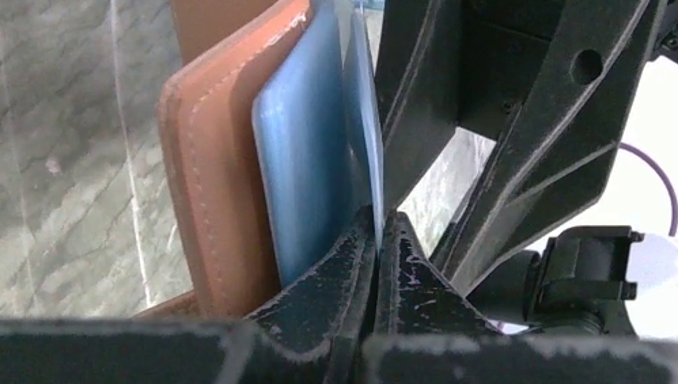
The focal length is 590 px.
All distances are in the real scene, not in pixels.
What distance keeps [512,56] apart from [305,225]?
11.2 centimetres

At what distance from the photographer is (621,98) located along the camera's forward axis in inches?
6.53

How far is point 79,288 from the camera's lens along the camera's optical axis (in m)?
0.220

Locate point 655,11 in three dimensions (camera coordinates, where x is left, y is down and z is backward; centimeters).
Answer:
(-8.5, -4.8, -14.5)

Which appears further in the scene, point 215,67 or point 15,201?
point 15,201

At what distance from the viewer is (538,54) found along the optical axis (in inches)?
7.29

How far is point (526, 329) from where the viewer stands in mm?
450

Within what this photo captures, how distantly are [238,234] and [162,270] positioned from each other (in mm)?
146

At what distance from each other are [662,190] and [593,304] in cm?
35.7

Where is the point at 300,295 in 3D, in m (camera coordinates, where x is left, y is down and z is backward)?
(0.005, 0.016, -0.092)

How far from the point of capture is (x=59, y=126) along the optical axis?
20.7 centimetres

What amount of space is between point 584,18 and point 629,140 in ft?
1.945

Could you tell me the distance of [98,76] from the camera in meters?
0.216

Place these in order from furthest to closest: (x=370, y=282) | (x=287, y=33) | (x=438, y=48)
1. (x=438, y=48)
2. (x=287, y=33)
3. (x=370, y=282)

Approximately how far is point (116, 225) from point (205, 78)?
14.3 centimetres

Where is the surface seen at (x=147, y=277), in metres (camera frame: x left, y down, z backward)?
(0.074, 0.033, -0.243)

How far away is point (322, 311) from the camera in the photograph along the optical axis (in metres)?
0.085

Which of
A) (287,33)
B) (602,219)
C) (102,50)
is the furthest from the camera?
(602,219)

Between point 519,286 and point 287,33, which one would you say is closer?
point 287,33

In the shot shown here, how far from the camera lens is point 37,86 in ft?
0.654

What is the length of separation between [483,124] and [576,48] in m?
0.072

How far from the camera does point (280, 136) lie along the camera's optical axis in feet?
0.346

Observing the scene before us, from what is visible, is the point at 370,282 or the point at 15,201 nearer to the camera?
the point at 370,282
